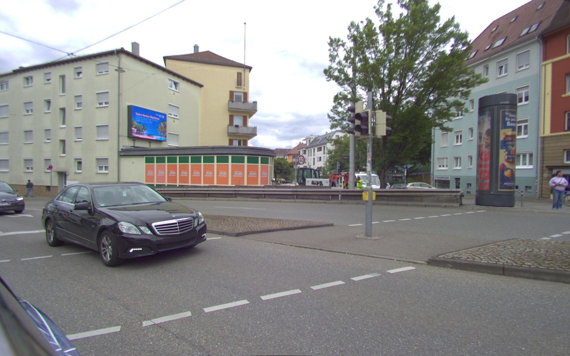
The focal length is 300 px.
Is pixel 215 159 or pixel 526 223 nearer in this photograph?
pixel 526 223

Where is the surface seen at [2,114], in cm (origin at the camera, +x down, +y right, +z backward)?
(-667, -3069, -3270)

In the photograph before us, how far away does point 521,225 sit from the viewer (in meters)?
8.63

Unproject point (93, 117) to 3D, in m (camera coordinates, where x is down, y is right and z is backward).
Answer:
(-5.27, -17.07, -27.06)

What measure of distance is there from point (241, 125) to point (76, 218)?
31735mm

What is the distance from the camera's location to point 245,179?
22007 millimetres

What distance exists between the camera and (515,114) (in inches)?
502

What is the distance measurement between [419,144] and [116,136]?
2414 centimetres

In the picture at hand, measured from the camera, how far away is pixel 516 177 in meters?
12.8

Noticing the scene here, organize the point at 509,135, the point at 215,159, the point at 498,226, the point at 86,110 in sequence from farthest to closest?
the point at 86,110, the point at 215,159, the point at 509,135, the point at 498,226

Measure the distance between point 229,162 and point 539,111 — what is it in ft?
95.4

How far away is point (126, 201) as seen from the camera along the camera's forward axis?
6373 millimetres

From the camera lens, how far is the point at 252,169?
22.3m

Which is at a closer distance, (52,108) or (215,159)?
(215,159)

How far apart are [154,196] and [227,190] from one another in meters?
12.0

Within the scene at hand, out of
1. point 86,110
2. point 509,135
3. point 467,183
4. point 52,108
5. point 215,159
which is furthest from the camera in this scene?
point 467,183

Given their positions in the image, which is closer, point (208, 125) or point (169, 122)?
point (169, 122)

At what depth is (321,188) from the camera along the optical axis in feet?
54.0

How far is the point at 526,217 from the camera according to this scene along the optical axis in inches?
400

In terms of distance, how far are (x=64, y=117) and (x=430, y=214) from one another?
109 feet

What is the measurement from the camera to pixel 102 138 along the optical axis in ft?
88.0

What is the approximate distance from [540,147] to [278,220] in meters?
30.9

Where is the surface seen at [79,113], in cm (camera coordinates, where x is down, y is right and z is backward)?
(-582, -1888, -2778)
